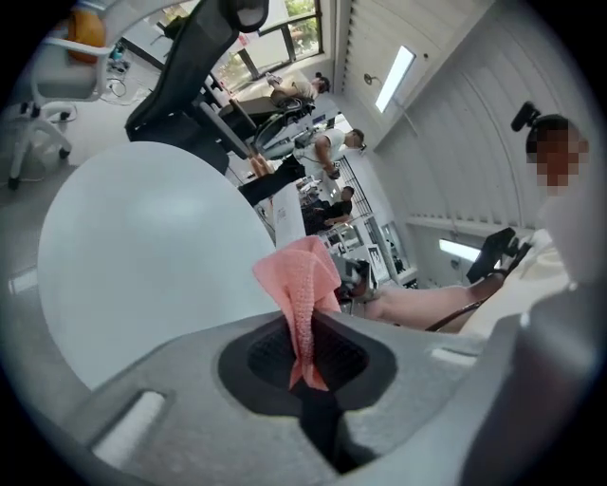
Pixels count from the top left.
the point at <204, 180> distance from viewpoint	0.26 m
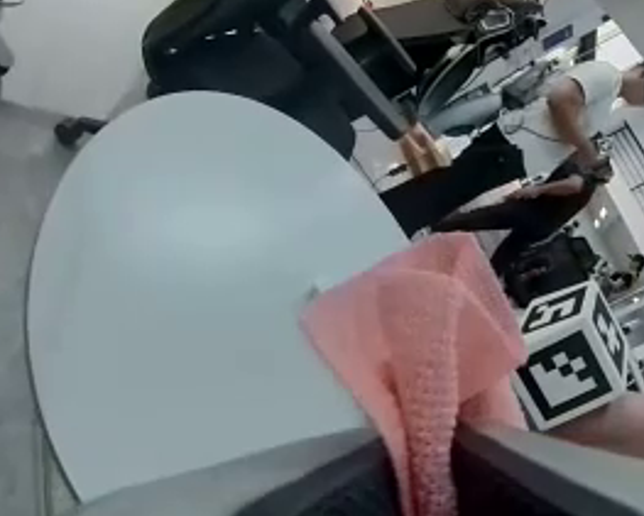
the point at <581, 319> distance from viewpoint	0.19 m
